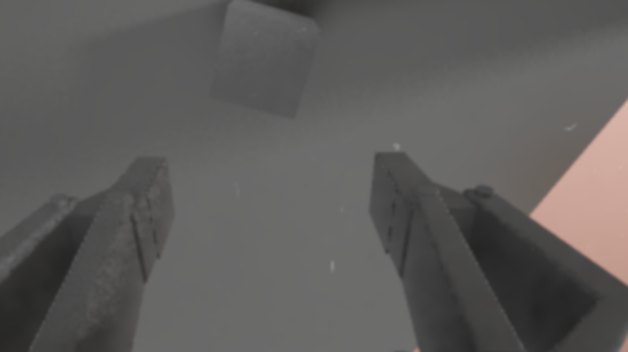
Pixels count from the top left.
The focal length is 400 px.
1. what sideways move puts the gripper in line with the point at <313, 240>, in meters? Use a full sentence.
The lateral shift required before the jaws line up with the point at <313, 240> is 0.04 meters right.
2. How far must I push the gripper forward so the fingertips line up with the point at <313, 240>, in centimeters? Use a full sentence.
For the fingertips to be even with the point at <313, 240>, the arm must advance 20 centimeters.
